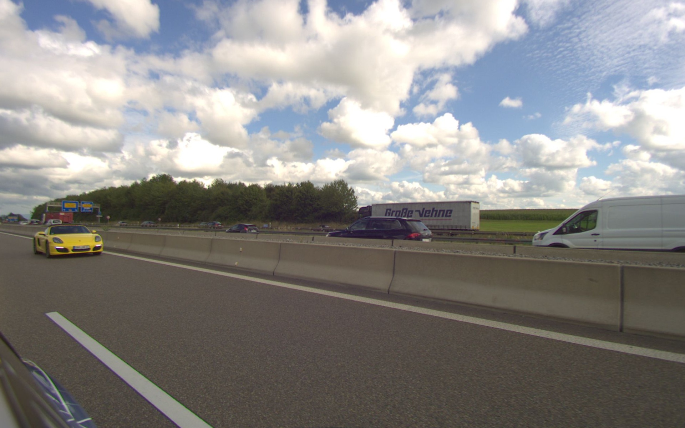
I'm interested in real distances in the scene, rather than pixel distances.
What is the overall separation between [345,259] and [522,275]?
351cm

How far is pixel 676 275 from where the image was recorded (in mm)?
4313

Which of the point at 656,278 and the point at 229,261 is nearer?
the point at 656,278

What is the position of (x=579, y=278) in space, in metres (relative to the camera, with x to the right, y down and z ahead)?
(3.35, 0.89, 4.93)

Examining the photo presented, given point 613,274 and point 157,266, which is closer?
point 613,274

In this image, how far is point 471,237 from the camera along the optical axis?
35.6ft

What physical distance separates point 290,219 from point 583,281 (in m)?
67.8

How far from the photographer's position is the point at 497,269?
568 centimetres

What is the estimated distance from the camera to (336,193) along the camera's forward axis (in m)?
62.0

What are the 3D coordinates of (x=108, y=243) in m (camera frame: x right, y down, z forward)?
(-11.70, 1.50, 18.18)

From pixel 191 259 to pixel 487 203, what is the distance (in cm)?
3457

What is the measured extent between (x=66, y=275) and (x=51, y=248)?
8.07 m

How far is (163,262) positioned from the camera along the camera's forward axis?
1204 cm

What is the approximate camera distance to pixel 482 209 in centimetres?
3864

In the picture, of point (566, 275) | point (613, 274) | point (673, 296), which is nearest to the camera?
point (673, 296)

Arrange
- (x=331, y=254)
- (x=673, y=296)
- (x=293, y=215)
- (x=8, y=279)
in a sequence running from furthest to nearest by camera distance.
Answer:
(x=293, y=215) → (x=8, y=279) → (x=331, y=254) → (x=673, y=296)

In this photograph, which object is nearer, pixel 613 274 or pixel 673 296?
pixel 673 296

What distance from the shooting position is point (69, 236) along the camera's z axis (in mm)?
16280

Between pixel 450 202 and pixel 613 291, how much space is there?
123 feet

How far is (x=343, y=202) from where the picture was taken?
62919 millimetres

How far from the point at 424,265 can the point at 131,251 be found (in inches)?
552

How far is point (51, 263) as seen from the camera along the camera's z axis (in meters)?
12.1

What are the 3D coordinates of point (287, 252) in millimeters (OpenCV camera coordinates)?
(-1254, 974, 9034)
